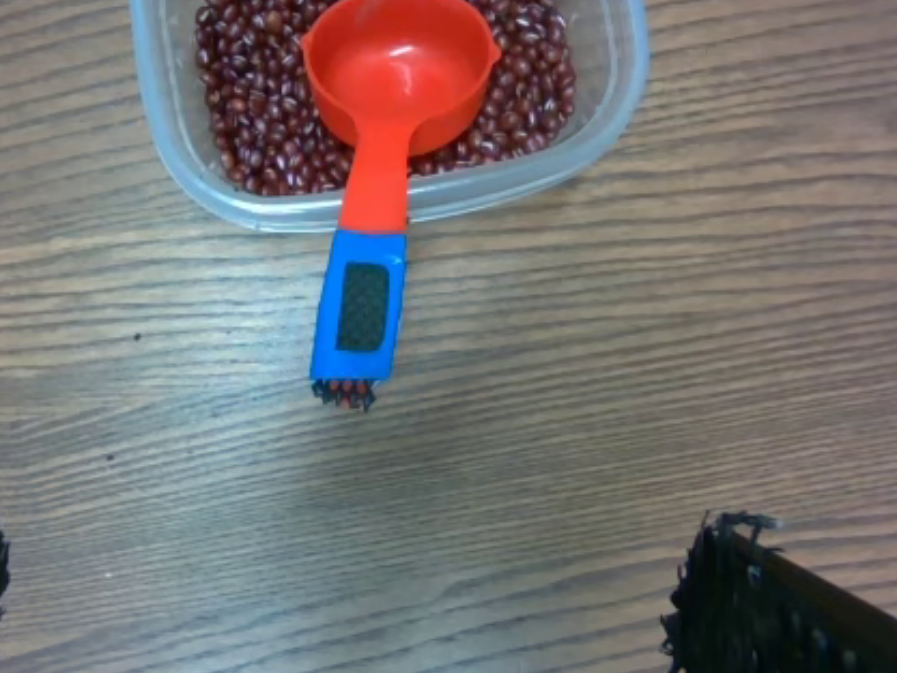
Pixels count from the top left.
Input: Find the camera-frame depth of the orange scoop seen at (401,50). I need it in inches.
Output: Looks like 10.4 inches.
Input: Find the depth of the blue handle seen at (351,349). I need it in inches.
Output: Looks like 7.6 inches.
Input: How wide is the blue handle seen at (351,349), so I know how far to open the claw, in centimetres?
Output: I'd estimate 2.2 centimetres.
